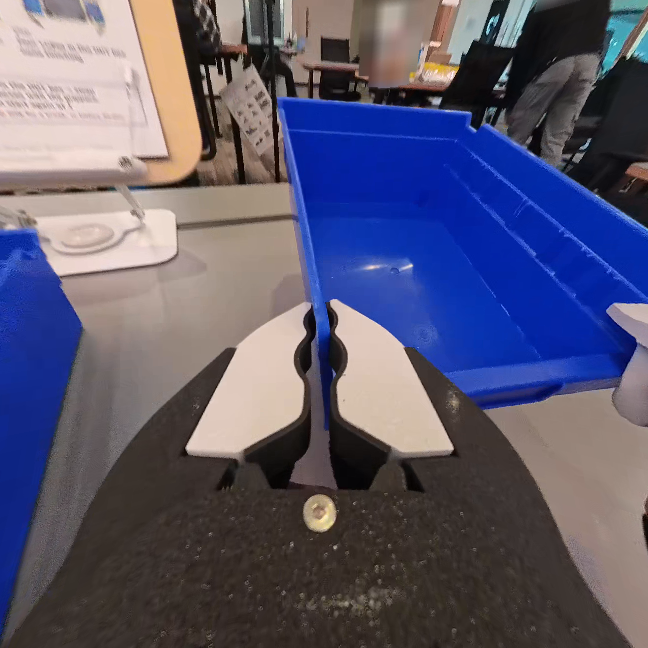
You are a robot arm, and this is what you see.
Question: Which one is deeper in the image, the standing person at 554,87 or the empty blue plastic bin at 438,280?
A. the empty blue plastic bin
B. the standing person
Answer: B. the standing person

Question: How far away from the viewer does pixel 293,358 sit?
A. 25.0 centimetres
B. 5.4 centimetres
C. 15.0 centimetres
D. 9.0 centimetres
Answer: D. 9.0 centimetres

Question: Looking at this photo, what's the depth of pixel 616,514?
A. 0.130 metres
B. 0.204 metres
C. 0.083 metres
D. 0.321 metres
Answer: B. 0.204 metres

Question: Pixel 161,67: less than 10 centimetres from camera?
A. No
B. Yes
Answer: A. No

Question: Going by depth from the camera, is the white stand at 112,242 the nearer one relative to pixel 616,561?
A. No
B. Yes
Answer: A. No

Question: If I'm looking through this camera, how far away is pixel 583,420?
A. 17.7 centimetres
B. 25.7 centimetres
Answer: B. 25.7 centimetres

